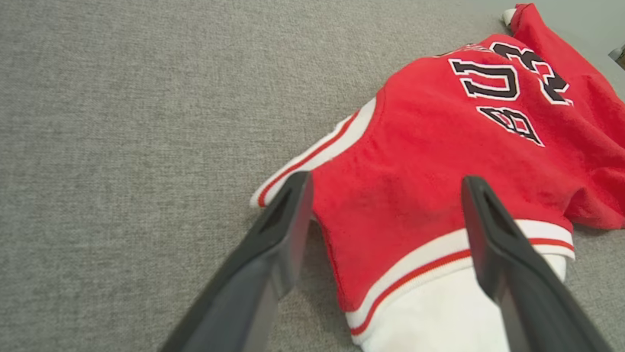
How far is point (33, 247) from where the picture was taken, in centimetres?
Its depth is about 13.3 cm.
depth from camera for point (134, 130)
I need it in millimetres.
167 mm.
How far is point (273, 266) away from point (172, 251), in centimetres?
Best guess: 7.7 cm.
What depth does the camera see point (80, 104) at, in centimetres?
16.7 cm or so.
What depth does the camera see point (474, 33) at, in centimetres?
33.4 cm, roughly.
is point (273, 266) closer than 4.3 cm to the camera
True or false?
False.
